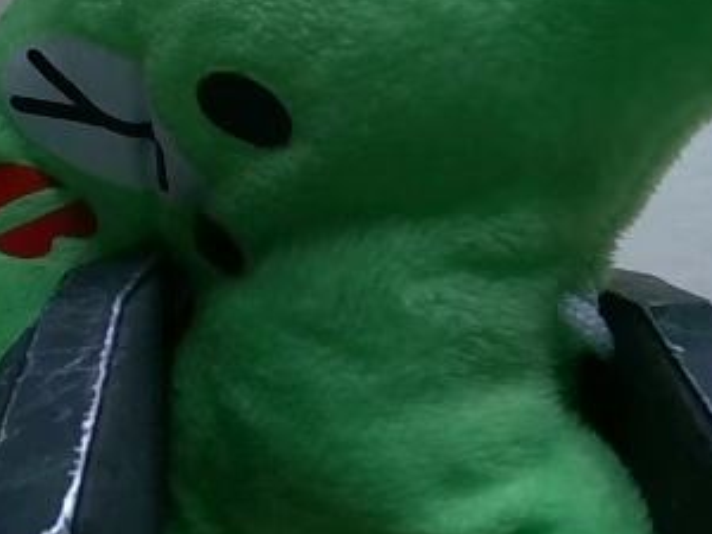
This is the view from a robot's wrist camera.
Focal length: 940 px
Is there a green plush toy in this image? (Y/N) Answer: Y
